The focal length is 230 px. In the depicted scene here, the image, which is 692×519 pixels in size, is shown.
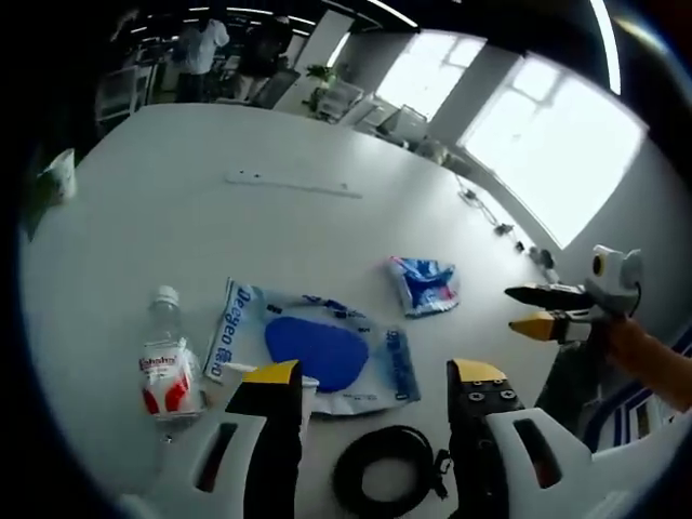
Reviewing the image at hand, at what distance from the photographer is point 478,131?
2161mm

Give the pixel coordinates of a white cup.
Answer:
(305, 395)

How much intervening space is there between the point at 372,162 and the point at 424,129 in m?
1.895

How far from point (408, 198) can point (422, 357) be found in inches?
18.38

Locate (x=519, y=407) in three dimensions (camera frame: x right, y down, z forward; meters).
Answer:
(0.058, 0.053, 0.061)

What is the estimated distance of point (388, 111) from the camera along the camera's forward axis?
2.976 meters

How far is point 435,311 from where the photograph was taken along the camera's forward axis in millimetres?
357

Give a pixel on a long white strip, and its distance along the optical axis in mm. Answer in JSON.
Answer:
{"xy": [294, 184], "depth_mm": 411}

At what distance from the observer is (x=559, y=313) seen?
191 millimetres

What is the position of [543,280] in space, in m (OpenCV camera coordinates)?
(0.886, 0.069, 0.914)

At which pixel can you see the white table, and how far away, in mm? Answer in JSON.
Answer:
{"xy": [195, 249], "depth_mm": 223}

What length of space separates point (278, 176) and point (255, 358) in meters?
0.352

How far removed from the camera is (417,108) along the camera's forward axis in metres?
2.865

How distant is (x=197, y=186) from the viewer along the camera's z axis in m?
0.284

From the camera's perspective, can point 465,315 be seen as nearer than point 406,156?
Yes

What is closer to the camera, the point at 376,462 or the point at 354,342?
the point at 376,462

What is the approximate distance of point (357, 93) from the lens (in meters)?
2.459

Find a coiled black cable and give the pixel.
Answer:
[389, 484]

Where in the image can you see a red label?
[168, 373]

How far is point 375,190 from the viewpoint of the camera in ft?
1.830

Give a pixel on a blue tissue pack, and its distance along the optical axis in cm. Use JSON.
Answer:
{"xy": [425, 284], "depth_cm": 35.3}

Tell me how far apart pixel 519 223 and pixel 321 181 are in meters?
2.175

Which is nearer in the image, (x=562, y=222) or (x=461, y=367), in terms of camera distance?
(x=461, y=367)
